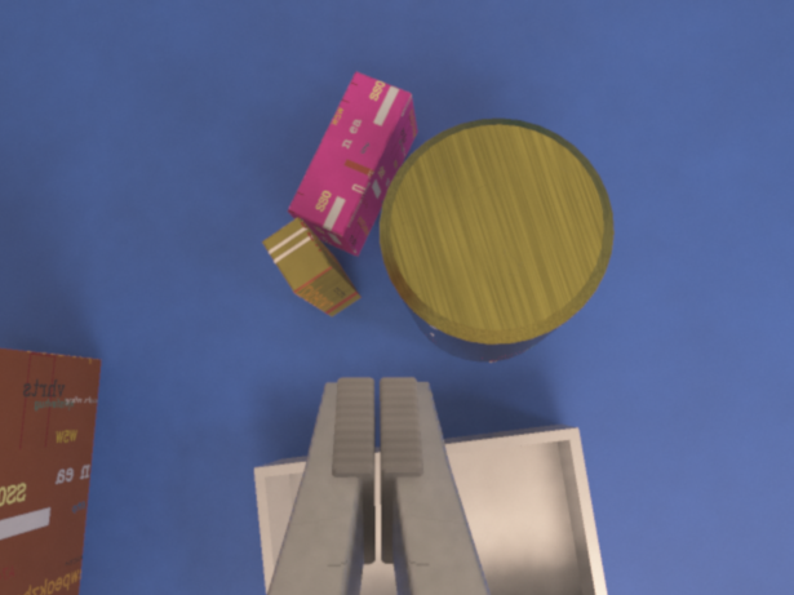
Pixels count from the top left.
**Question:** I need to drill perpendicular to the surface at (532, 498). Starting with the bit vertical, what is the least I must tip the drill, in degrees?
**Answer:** approx. 0°

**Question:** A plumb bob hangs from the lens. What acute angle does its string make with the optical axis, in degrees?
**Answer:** approx. 10°

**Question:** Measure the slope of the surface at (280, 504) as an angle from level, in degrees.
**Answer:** approx. 90°

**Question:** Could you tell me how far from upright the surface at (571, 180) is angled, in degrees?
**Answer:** approx. 90°

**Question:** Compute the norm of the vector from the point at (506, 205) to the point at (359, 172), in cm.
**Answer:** approx. 10 cm

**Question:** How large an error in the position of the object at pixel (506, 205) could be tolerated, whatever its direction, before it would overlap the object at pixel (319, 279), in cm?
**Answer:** approx. 2 cm

